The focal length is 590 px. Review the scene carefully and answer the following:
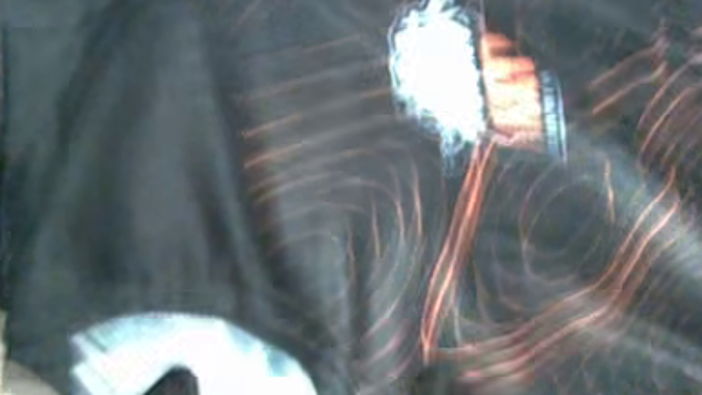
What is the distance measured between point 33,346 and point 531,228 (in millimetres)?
202

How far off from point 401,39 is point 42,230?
14.5 centimetres

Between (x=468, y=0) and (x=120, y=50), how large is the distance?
12.8cm

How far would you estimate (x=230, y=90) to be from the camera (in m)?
0.20

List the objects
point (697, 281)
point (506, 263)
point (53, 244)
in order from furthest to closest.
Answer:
point (697, 281)
point (506, 263)
point (53, 244)

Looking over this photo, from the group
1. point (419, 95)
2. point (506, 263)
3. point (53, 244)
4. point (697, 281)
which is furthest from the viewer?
point (697, 281)

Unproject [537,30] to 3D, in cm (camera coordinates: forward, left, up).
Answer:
(23.7, -7.3, 6.6)

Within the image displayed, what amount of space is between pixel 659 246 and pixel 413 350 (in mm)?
126

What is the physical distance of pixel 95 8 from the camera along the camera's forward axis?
18.5cm

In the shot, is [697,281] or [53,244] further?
[697,281]

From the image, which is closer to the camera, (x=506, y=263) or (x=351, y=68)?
(x=351, y=68)

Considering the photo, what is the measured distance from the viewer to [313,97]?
215 mm

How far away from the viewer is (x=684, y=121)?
270mm

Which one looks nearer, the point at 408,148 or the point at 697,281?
the point at 408,148

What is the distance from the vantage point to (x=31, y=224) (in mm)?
194

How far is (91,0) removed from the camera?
18.4 cm

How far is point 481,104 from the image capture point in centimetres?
23.7

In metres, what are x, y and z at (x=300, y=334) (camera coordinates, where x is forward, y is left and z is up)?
(0.236, 0.020, -0.054)

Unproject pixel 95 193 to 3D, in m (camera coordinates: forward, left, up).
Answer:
(0.199, 0.089, 0.001)

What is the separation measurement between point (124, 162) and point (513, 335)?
181 mm

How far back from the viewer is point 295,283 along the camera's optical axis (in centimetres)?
23.0

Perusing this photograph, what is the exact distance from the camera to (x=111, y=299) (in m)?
0.21

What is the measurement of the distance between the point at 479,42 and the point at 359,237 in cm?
8.9
